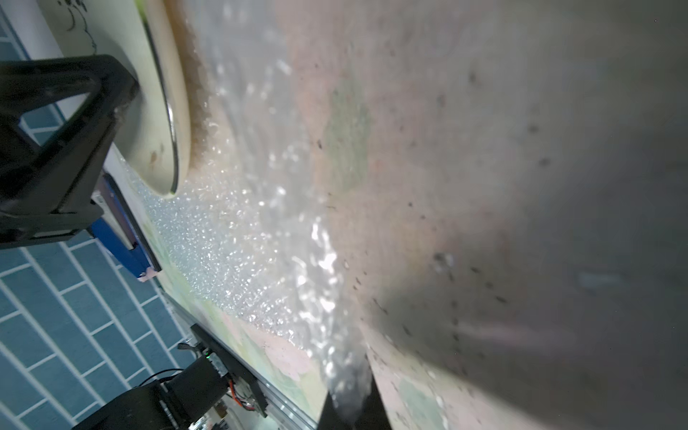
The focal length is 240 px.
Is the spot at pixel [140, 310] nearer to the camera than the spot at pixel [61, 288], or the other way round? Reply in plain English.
Between the spot at pixel [61, 288] and the spot at pixel [140, 310], the one closer to the camera is the spot at pixel [61, 288].
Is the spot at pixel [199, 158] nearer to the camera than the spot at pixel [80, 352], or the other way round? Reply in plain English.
Between the spot at pixel [80, 352] and the spot at pixel [199, 158], the one closer to the camera is the spot at pixel [199, 158].
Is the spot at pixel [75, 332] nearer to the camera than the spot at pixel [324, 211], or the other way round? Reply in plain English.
Between the spot at pixel [324, 211] and the spot at pixel [75, 332], the one closer to the camera is the spot at pixel [324, 211].
